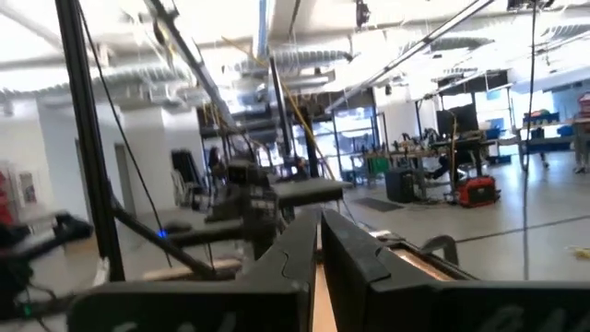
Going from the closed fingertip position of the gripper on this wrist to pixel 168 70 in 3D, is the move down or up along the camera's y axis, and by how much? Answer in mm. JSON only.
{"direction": "up", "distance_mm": 1459}

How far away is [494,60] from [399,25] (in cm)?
243.4

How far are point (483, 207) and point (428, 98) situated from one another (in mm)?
2502

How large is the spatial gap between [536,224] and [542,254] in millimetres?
916

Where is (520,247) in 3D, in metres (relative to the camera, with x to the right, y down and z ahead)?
(2.188, 0.765, 2.852)

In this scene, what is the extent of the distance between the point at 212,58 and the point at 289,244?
4768 mm

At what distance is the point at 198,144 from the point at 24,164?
243.1 centimetres

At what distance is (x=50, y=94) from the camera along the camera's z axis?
4207 millimetres

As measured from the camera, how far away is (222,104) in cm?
489.8

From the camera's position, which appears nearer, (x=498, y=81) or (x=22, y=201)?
(x=22, y=201)

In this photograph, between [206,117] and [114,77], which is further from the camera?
[206,117]

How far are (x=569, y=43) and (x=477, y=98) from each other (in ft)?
6.123

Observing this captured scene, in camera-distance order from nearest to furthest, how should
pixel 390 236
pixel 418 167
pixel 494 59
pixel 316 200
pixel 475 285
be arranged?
pixel 475 285 → pixel 390 236 → pixel 316 200 → pixel 418 167 → pixel 494 59

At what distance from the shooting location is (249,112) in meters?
5.384

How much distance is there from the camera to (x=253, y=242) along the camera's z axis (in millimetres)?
759

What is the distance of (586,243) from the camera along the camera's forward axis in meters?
2.753

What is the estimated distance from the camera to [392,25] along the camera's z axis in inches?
188.35

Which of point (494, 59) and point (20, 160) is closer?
point (20, 160)

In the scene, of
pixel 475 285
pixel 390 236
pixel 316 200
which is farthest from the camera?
pixel 316 200

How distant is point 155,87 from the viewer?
15.635 feet

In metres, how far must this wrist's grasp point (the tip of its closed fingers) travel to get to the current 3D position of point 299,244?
0.034

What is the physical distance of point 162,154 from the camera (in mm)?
5279

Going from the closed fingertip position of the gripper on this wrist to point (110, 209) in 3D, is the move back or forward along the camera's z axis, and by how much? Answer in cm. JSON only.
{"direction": "forward", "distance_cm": 57.3}

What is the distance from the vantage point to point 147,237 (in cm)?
71.0

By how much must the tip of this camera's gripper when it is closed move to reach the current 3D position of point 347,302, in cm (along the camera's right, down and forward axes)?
(0.4, 1.8, -2.9)

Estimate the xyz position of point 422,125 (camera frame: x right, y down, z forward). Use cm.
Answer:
(253.8, -83.4, 585.5)

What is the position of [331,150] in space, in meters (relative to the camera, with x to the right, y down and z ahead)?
(0.739, -0.342, 5.864)
